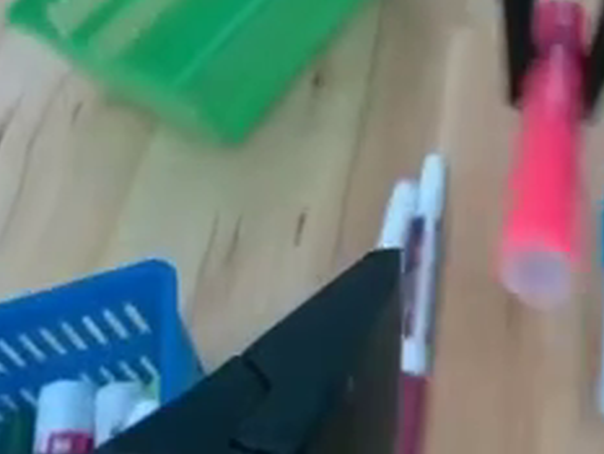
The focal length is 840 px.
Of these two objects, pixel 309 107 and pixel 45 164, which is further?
pixel 45 164

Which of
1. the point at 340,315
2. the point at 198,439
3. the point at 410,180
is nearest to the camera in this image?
the point at 198,439

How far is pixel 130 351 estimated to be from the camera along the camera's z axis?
0.29m

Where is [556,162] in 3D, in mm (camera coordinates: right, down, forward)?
(59, -15, 189)

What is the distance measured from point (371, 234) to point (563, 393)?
95mm

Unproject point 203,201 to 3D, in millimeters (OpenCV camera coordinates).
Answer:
(-39, -11, 358)

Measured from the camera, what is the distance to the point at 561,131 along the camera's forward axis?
199mm

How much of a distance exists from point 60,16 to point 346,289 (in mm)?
334

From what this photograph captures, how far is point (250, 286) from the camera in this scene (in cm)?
32.6

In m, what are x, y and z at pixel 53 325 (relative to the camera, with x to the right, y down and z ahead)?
(-0.076, 0.030, 0.284)

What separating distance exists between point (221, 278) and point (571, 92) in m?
0.17

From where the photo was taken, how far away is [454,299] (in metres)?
0.29

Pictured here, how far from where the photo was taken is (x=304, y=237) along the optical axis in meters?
0.33

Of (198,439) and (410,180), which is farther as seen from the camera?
(410,180)

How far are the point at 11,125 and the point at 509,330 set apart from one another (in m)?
0.26

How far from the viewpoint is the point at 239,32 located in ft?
1.08

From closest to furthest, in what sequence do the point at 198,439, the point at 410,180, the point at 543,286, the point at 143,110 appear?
the point at 198,439, the point at 543,286, the point at 410,180, the point at 143,110

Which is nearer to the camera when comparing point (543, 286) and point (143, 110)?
point (543, 286)

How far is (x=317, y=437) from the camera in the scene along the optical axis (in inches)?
2.56

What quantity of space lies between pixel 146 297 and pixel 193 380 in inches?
1.16

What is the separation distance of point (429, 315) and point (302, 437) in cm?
23.0

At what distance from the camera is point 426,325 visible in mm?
286

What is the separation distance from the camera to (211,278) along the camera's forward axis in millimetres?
334
